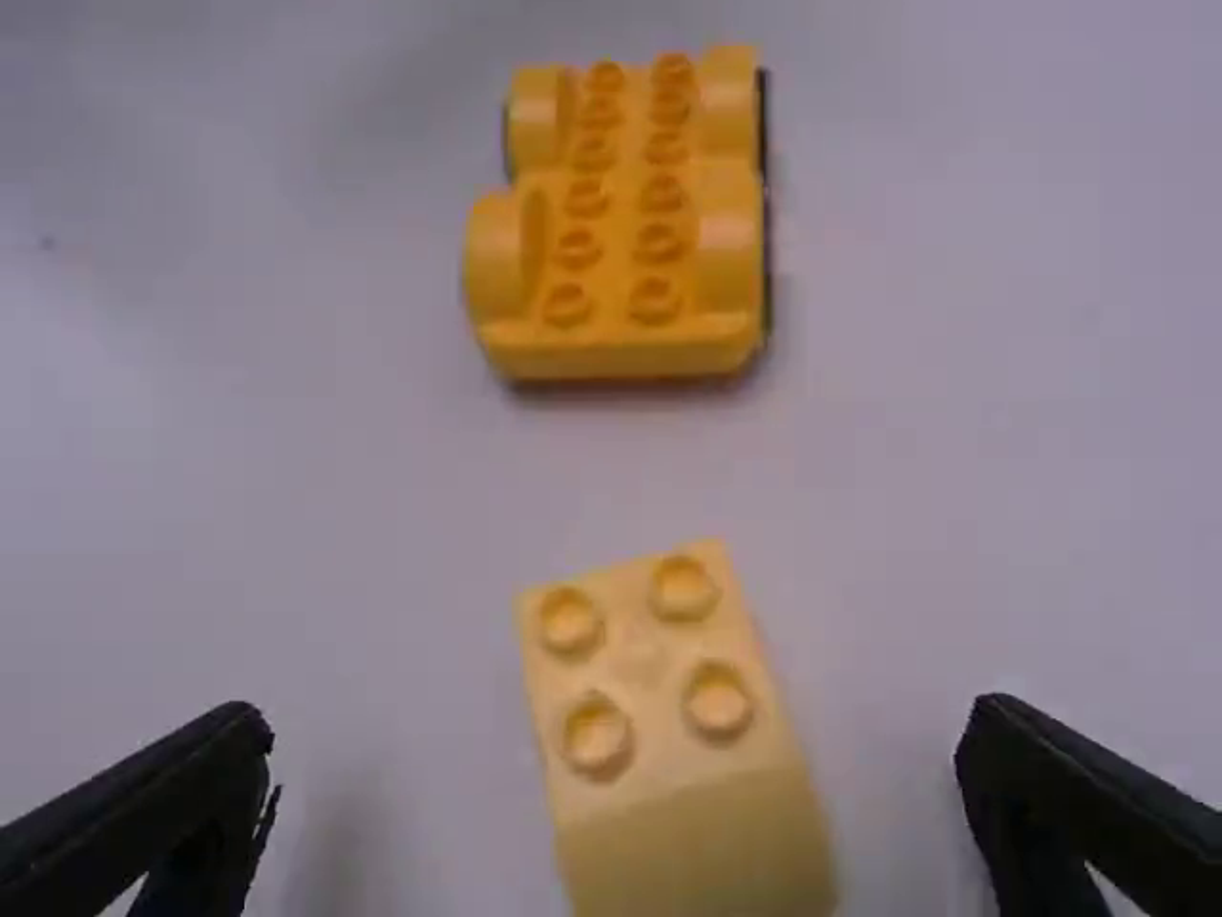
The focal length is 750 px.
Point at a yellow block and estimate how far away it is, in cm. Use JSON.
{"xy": [684, 810], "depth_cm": 9.2}
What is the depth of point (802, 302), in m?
0.165
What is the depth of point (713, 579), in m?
0.109
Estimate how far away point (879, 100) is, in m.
0.204
